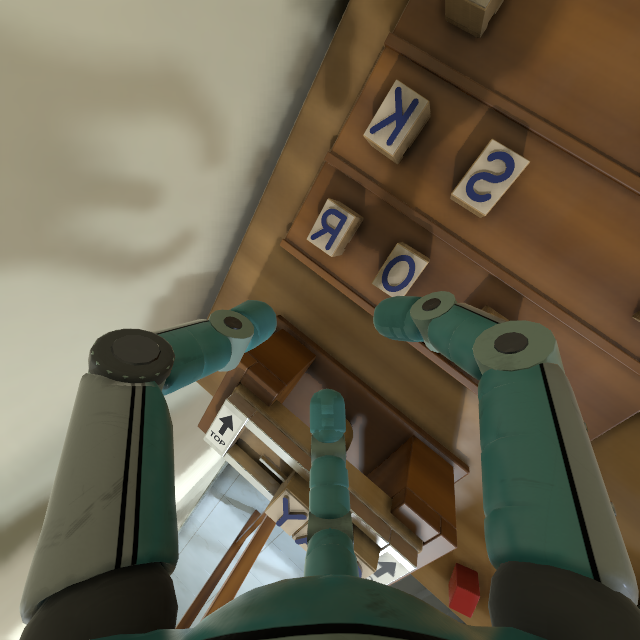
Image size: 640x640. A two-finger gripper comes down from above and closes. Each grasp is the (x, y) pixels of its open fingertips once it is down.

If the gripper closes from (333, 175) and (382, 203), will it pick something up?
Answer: No

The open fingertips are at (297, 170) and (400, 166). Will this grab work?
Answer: No

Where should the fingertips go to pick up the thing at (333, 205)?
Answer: [[313, 211], [364, 246]]

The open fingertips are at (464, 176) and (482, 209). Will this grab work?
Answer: No

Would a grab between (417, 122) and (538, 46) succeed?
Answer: No

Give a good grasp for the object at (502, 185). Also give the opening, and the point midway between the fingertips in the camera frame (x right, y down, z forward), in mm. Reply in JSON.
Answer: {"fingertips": [[451, 162], [518, 205]], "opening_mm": 45, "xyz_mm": [93, -78, 164]}

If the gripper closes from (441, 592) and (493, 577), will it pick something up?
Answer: Yes

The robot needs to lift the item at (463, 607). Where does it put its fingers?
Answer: [[438, 571], [488, 594]]

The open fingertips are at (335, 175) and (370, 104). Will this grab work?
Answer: No

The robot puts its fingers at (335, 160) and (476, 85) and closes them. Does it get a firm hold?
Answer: Yes

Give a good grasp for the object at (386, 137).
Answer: [[369, 108], [429, 149]]

